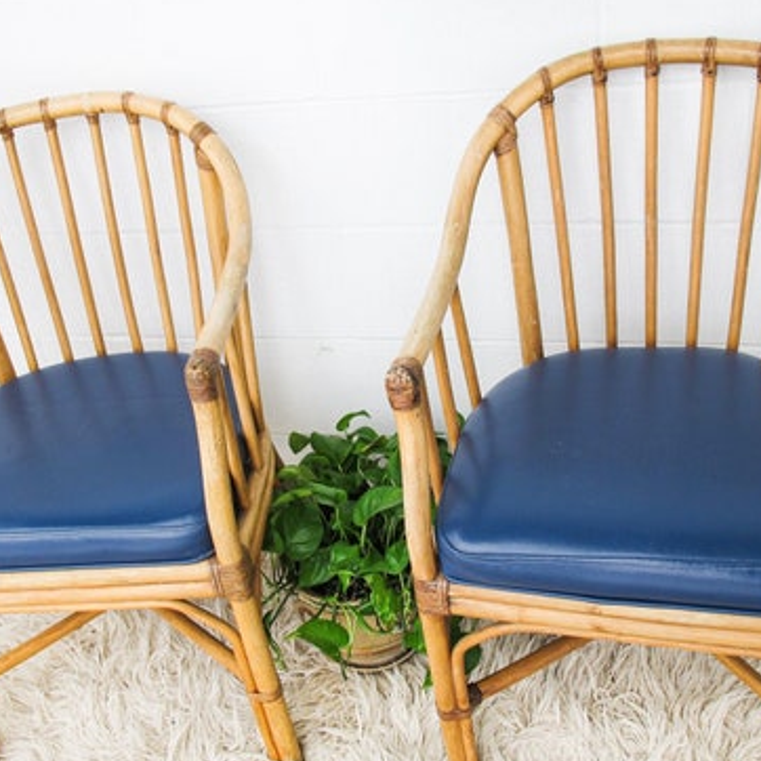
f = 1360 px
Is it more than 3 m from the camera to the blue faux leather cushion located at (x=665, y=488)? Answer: No.
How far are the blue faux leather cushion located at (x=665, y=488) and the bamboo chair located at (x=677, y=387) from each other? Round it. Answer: 0.2 m.
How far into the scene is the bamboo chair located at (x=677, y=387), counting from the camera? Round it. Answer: 1.6 m.
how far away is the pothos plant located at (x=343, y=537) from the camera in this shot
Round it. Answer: 1.7 m.
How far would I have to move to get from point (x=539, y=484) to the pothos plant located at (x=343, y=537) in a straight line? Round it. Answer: 0.4 m.
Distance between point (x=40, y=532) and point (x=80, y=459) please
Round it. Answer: 0.1 m.
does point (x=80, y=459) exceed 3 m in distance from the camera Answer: No.
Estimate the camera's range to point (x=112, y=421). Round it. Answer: 1.7 m.
